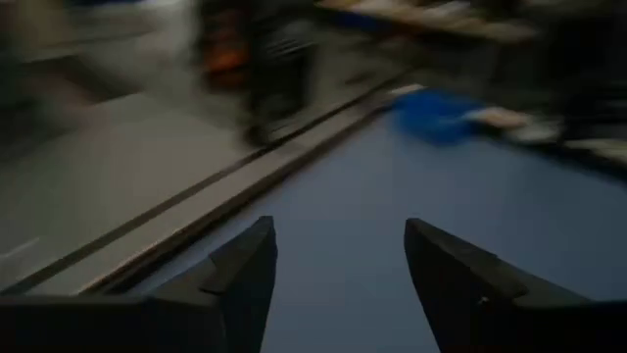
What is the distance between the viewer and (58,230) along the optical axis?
4.451 ft

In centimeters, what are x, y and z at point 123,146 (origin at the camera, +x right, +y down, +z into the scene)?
(-114.8, -19.8, 188.6)

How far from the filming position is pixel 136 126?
81.78 inches

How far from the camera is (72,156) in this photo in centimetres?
178.9

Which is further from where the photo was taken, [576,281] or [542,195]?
[542,195]

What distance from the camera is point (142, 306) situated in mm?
36

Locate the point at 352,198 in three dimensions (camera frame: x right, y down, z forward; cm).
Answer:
(5.3, 2.7, 46.4)

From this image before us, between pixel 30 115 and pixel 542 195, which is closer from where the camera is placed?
pixel 542 195

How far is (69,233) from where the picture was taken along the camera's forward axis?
1349 millimetres

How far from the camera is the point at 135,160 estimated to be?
1779mm

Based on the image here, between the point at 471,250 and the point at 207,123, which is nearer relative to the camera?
the point at 471,250

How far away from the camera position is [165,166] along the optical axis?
1739 mm

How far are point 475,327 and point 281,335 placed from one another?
27.4 cm

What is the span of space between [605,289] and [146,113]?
2.468 m

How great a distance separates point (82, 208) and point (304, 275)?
1.540m

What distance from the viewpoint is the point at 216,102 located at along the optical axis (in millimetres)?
2386

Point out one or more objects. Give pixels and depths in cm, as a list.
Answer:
- blue basket (436, 113): 65.4 cm

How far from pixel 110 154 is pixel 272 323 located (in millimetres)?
1909
